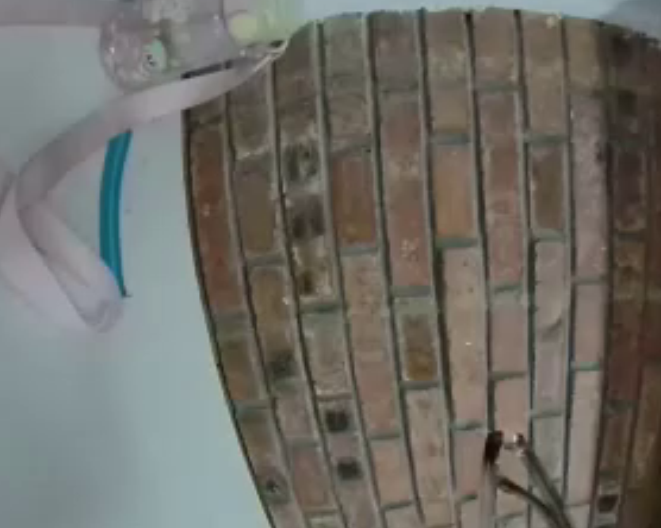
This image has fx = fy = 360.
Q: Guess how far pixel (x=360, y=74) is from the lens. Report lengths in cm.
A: 46.0 centimetres
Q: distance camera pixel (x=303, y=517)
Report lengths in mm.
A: 483 millimetres
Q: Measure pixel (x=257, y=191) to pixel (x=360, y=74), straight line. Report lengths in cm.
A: 18.2 centimetres
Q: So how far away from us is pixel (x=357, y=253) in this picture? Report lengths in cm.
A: 45.5 centimetres
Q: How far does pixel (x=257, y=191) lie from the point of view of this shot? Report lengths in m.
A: 0.485 metres
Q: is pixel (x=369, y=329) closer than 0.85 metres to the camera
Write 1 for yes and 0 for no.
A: 1
